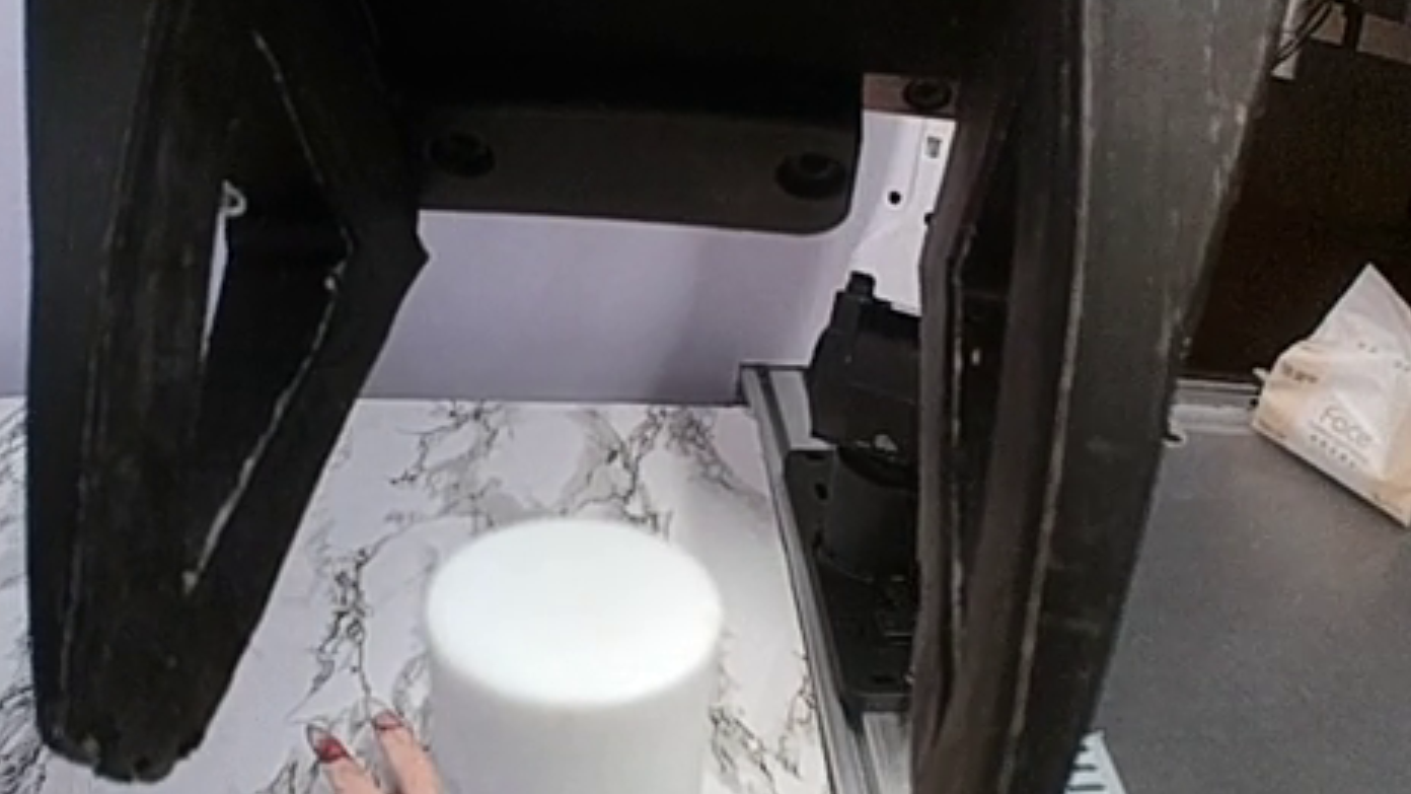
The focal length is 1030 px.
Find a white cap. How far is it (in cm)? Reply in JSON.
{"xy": [570, 628], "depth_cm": 4.9}
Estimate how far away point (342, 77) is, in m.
0.094
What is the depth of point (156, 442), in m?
0.068
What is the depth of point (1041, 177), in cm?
5.7
